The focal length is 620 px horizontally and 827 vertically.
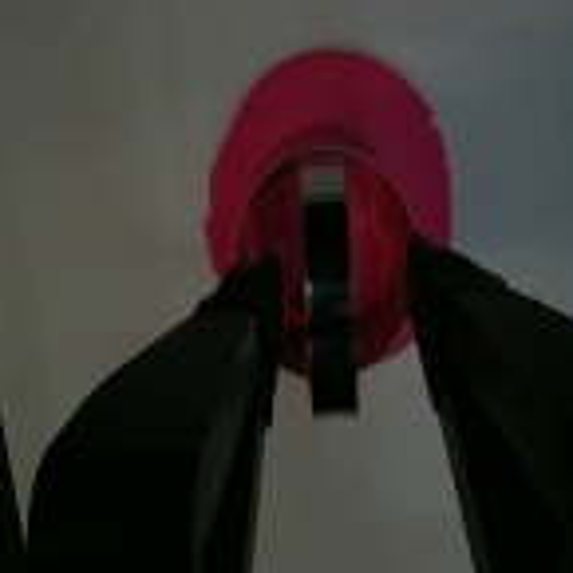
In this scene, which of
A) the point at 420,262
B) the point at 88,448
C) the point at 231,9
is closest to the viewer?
the point at 88,448

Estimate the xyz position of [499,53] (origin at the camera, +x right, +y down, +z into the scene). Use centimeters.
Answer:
(7.2, -5.8, 20.0)

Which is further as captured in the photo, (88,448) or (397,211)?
(397,211)

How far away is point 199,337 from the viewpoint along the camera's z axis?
0.10 m

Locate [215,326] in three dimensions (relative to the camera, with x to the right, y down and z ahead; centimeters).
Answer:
(-1.2, 0.5, 10.6)

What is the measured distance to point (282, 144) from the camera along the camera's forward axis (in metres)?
0.20

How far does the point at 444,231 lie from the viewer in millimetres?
213

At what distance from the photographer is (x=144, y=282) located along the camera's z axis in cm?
22.4

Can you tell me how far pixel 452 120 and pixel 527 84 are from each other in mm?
27

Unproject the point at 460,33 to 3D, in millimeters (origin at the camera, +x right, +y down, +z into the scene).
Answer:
(58, -63, 199)

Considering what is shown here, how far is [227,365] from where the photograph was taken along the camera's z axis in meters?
0.10

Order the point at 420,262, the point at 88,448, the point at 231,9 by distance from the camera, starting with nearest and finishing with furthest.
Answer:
the point at 88,448, the point at 420,262, the point at 231,9

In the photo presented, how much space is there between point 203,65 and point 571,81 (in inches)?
4.90

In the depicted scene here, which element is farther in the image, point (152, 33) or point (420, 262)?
point (152, 33)

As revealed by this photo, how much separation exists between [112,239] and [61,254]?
0.02 m

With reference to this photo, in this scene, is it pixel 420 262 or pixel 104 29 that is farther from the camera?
pixel 104 29

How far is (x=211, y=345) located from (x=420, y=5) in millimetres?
135

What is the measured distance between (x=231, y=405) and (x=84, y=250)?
0.482 feet

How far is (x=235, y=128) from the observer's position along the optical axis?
20.7cm

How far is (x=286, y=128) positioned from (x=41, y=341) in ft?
0.35

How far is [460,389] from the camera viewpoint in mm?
117

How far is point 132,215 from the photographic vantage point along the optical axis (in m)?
0.22

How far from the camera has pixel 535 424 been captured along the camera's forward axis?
3.17 inches
